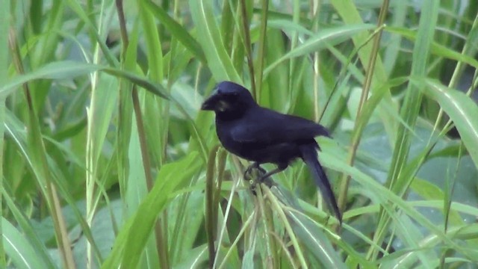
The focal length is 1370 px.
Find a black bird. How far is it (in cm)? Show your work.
Pixel: (267, 135)
Edge pixels: (210, 96), (341, 216)
Apparent size = sqrt((341 - 210)^2 + (216 - 96)^2) = 178 px
Physical size ≈ 13.2 cm
Distance = focal length * physical size / apparent size = 1370 * 13.2 / 178 = 101.6 cm
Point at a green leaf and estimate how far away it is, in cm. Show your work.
Pixel: (320, 42)
Edge pixels: (264, 70), (374, 25)
Apparent size = sqrt((374 - 264)^2 + (70 - 25)^2) = 119 px
Physical size ≈ 8.6 cm
Distance = focal length * physical size / apparent size = 1370 * 8.6 / 119 = 99.0 cm
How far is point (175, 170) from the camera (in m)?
0.945
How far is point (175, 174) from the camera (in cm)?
94.4
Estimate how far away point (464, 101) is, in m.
0.925
